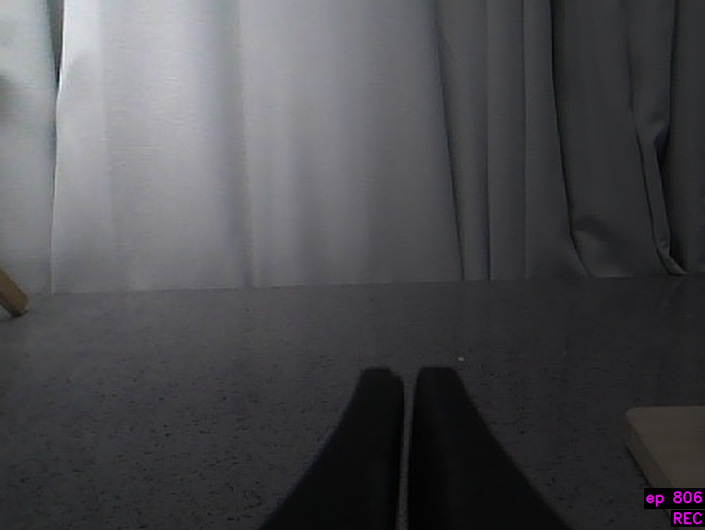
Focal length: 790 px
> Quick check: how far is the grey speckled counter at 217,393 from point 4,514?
They're about 5.7 inches apart.
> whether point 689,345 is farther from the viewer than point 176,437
yes
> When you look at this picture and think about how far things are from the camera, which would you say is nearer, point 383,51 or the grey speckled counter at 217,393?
I'd say the grey speckled counter at 217,393.
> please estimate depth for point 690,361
Around 20.2 inches.
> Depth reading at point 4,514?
Depth: 15.0 inches.
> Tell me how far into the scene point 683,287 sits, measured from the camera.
Estimated at 26.8 inches.
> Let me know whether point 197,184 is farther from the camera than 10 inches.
yes
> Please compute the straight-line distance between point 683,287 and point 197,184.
~17.3 inches
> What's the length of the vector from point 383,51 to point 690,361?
My estimate is 14.0 inches.
